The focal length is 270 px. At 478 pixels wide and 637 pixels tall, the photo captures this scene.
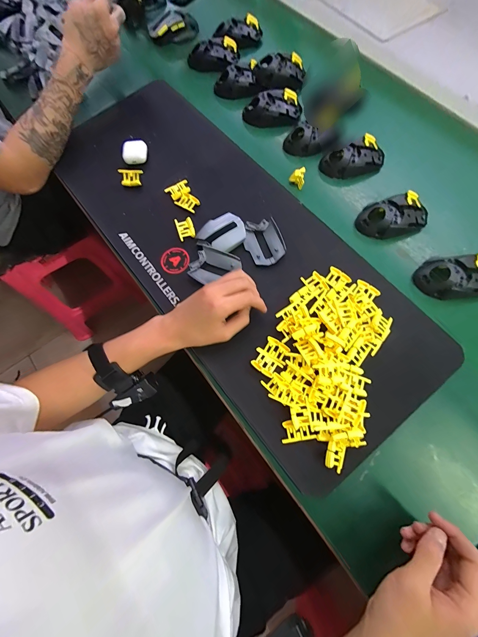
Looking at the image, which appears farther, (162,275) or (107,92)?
(107,92)

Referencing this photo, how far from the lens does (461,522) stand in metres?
0.328

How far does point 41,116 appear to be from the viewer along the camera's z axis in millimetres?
483

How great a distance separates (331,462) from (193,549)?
0.180 metres

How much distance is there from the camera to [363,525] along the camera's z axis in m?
0.342

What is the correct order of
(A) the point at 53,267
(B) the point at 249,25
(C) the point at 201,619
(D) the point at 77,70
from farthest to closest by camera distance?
(A) the point at 53,267
(B) the point at 249,25
(D) the point at 77,70
(C) the point at 201,619

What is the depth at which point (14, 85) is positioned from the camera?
653 mm

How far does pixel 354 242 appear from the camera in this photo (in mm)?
470

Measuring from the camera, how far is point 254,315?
41.1 cm

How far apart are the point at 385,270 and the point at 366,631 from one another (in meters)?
0.447

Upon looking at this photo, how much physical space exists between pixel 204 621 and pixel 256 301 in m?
0.314

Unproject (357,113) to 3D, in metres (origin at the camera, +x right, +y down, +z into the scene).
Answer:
(0.255, -0.444, 0.591)

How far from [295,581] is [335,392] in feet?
1.019

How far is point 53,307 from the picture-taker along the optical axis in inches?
38.45

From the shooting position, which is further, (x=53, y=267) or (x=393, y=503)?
(x=53, y=267)

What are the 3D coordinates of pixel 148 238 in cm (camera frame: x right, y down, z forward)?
(-15.8, -13.9, 47.7)

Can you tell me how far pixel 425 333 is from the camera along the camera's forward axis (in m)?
0.400

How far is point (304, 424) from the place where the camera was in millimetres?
357

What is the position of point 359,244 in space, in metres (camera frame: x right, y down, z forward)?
(0.206, -0.127, 0.468)

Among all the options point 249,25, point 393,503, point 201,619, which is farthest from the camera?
point 249,25

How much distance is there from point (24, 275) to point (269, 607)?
978 millimetres

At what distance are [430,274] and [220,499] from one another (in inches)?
19.11

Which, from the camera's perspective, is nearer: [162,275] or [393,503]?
[393,503]
